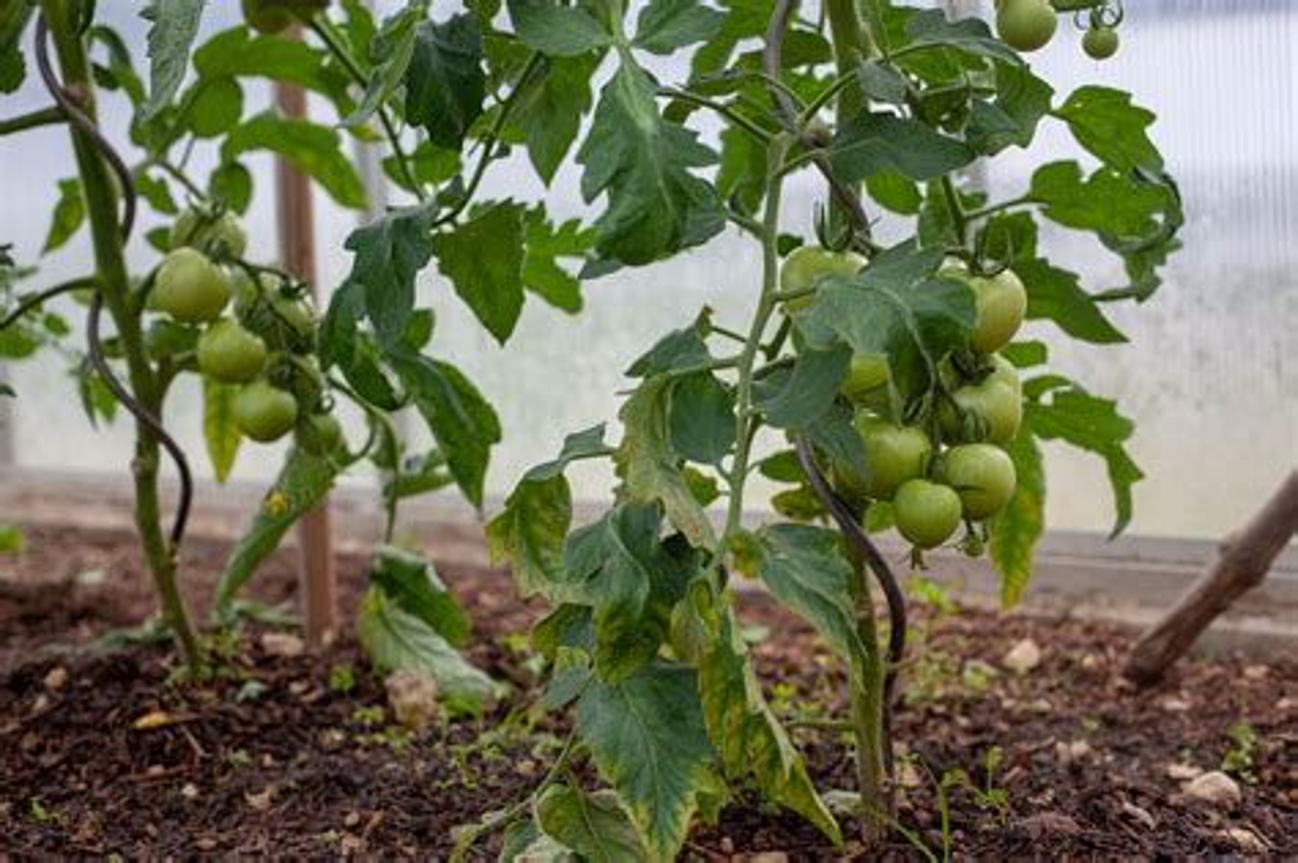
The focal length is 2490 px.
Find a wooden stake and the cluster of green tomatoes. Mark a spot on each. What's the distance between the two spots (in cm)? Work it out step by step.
Wooden stake: pixel (302, 269), depth ≈ 248.8 cm
Cluster of green tomatoes: pixel (943, 434), depth ≈ 155.9 cm
Gap in the image plane ≈ 55.5 cm
Depth gap = 248.8 − 155.9 = 92.9 cm
Total distance = √(gap in the image plane² + depth gap²) = √(55.5² + 92.9²) = 108.2 cm
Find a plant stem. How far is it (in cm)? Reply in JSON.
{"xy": [754, 343], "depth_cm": 151.9}
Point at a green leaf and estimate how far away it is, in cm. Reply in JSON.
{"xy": [754, 730], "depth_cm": 148.7}
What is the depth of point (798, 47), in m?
1.791
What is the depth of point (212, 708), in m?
2.222
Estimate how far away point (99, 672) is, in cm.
230.6
